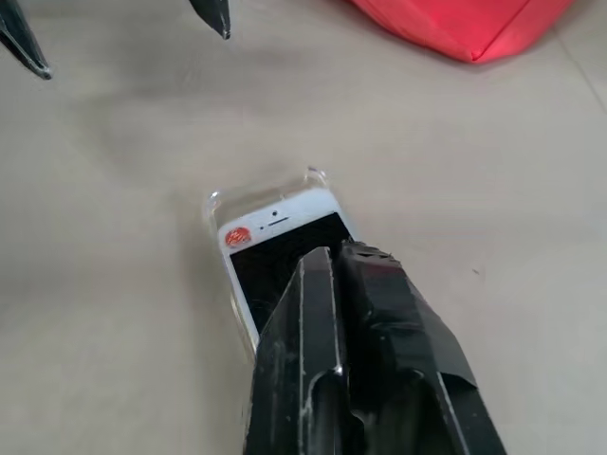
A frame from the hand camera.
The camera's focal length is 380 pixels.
Could you estimate how far the spot at pixel <55, 434> is from the camera?
12.1 cm from the camera.
Could you estimate how far the spot at pixel <402, 250> is from the camera?
15.3 cm from the camera.
Could you estimate how far the spot at pixel <239, 203> is from the camera?
16.7 cm from the camera.
Could you estimate how far the spot at pixel <163, 88> is from the camera?
20.2 cm from the camera.
Could you estimate how far the spot at pixel <300, 18> is from the camera?
23.5 cm from the camera.
